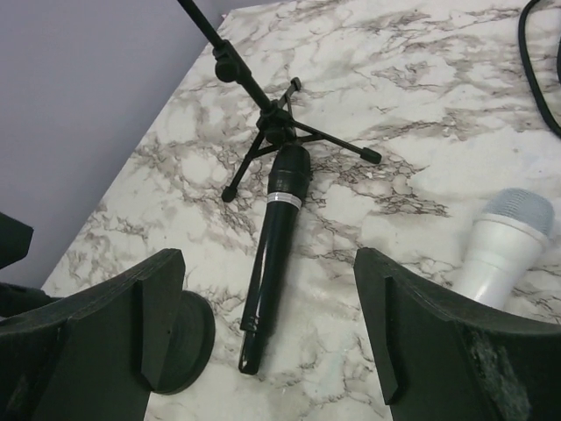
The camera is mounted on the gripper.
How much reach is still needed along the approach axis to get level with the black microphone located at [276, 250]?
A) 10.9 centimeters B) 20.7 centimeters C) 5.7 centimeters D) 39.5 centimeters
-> A) 10.9 centimeters
